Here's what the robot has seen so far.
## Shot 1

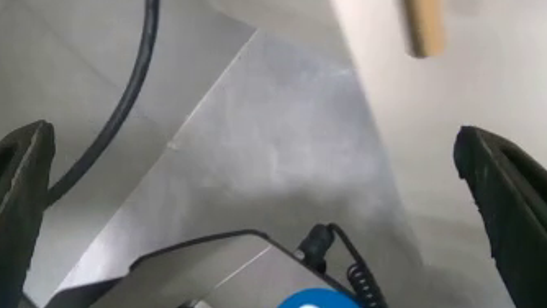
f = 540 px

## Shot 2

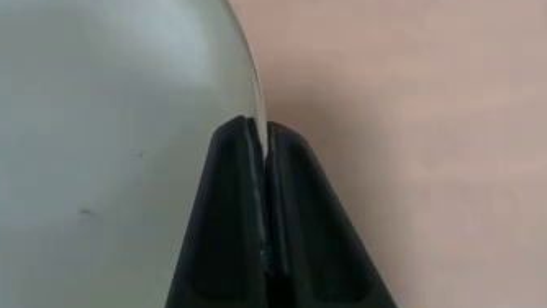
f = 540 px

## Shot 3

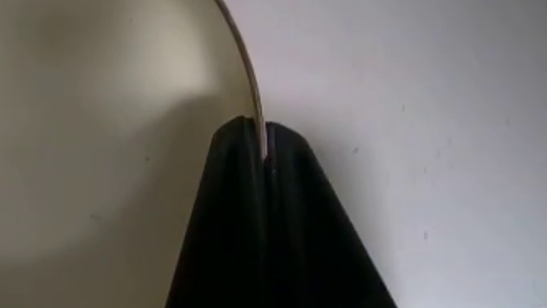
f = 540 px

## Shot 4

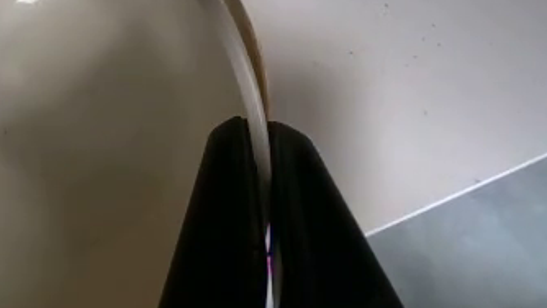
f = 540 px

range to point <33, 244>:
173 millimeters
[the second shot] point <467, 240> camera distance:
152 millimeters
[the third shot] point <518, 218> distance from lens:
155 millimeters
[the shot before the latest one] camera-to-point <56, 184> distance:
159 millimeters
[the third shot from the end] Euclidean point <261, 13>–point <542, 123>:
87 millimeters
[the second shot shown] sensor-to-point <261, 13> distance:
168 millimeters
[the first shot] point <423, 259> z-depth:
711 millimeters
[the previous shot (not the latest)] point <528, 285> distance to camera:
153 millimeters
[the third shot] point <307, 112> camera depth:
163 millimeters
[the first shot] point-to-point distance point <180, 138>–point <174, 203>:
114 millimeters
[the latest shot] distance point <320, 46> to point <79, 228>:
103 millimeters
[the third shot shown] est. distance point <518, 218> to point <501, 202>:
6 millimeters
